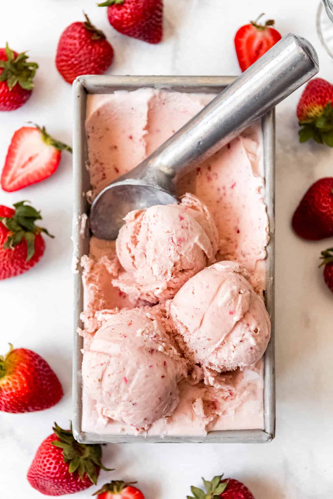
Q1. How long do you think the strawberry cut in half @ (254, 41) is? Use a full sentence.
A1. Measured end to end, the strawberry cut in half @ (254, 41) is approximately 38 mm.

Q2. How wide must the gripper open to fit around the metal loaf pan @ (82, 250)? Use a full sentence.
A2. Side to side, the width of the metal loaf pan @ (82, 250) is about 124 mm.

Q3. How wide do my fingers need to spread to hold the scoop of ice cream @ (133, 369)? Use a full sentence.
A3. The width across the scoop of ice cream @ (133, 369) works out to 59 mm.

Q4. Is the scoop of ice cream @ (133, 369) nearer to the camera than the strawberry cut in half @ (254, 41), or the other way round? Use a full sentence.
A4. Between the strawberry cut in half @ (254, 41) and the scoop of ice cream @ (133, 369), the one more in the foreground is the scoop of ice cream.

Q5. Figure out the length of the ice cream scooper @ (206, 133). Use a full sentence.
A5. Judging from the image, the ice cream scooper @ (206, 133) is about 176 mm long.

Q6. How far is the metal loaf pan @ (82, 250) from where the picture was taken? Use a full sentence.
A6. The distance from the camera to the metal loaf pan @ (82, 250) is 474 mm.

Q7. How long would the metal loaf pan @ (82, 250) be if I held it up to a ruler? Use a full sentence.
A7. Measured along its longest side, the metal loaf pan @ (82, 250) is about 231 mm.

